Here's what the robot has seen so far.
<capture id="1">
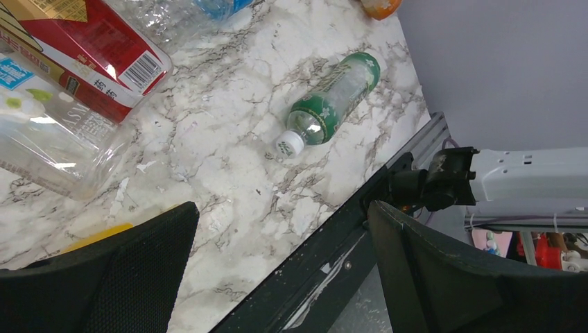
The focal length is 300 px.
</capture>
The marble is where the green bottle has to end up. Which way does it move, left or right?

left

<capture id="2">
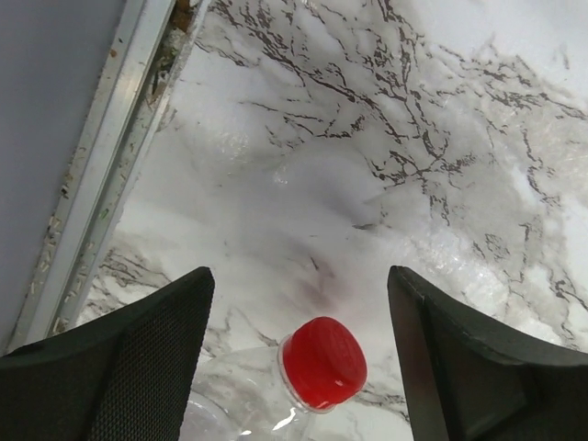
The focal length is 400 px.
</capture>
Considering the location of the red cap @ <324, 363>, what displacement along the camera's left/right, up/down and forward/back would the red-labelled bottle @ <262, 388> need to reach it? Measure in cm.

3.2 to the right, 3.6 up, 6.5 back

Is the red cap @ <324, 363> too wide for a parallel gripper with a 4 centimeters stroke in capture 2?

No.

